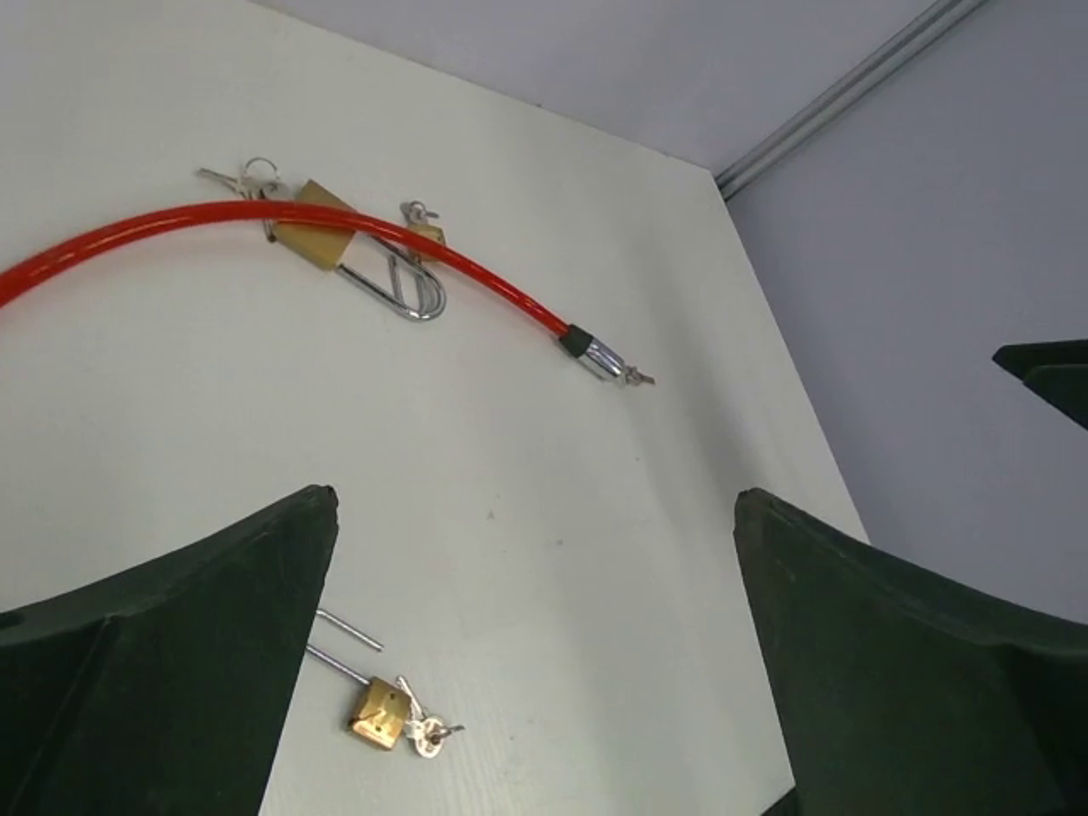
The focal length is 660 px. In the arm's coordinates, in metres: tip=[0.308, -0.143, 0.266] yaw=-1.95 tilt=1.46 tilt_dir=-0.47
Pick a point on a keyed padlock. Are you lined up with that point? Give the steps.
Keyed padlock: pixel (383, 711)
Spot straight below the gripper: (216, 671)
Gap right in the picture: about 0.086 m
Gap up in the picture: about -0.012 m
Picture right, in the arm's axes = (cos(yaw), sin(yaw)) = (cos(-1.95), sin(-1.95)) = (-0.370, -0.929)
Picture up, in the arm's axes = (-sin(yaw), cos(yaw)) = (0.929, -0.370)
Move = gap right * picture right + gap up * picture up = 0.086 * (-0.370, -0.929) + (-0.012) * (0.929, -0.370) = (-0.043, -0.075) m
Goal = tip + move = (0.308, -0.143) + (-0.043, -0.075) = (0.265, -0.218) m
Distance to move = sqrt((-0.043)^2 + (-0.075)^2) = 0.086 m
Lined up (within 0.02 m)? 0.086 >= 0.02, so no
